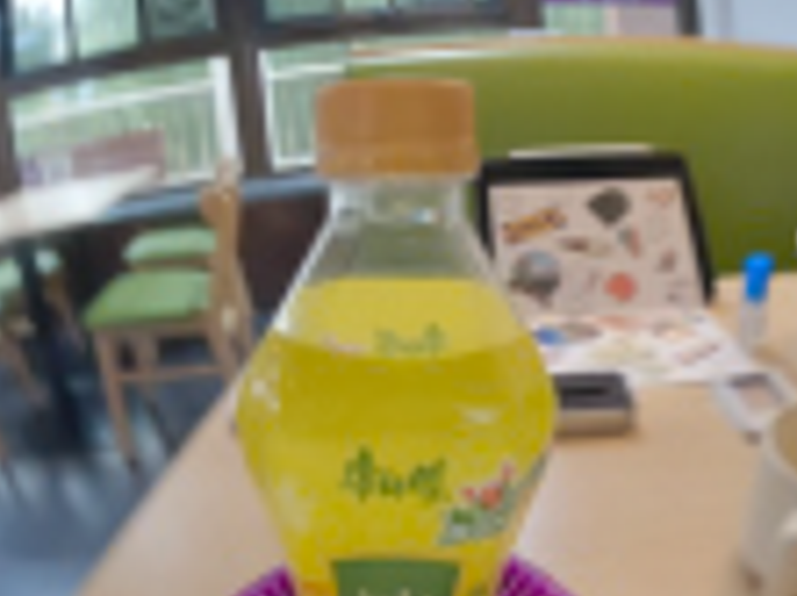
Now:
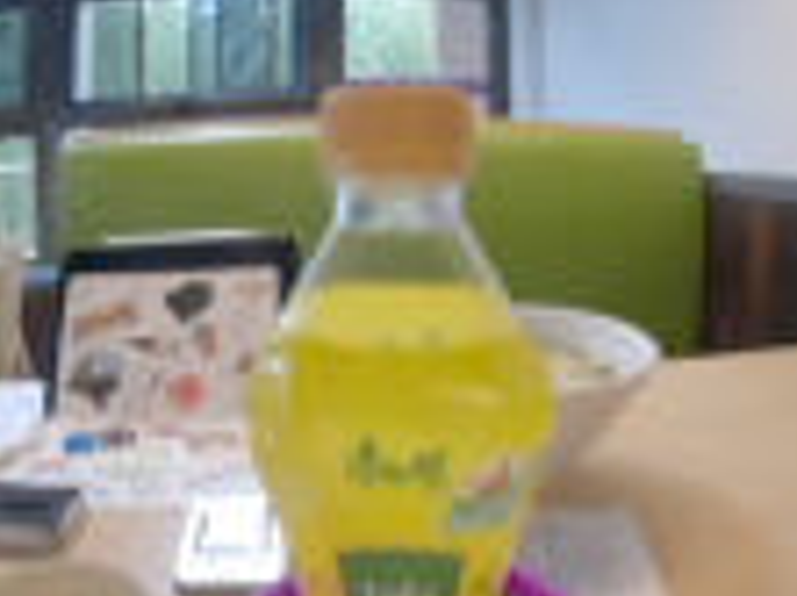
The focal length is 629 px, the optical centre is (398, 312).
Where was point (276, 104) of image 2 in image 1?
[475, 16]
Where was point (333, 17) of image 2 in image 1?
out of view
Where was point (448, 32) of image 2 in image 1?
out of view
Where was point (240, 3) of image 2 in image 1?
out of view
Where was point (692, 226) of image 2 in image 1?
out of view
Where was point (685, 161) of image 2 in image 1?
out of view
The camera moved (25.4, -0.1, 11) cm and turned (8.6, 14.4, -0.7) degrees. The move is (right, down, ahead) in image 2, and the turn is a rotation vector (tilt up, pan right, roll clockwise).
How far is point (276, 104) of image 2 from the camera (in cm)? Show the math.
In image 1: (475, 16)
Lens distortion: too large to triangulate
Depth ~ 295.4 cm
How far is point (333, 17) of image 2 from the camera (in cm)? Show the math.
In image 1: out of view, so can't triangulate
Depth ~ 290.2 cm
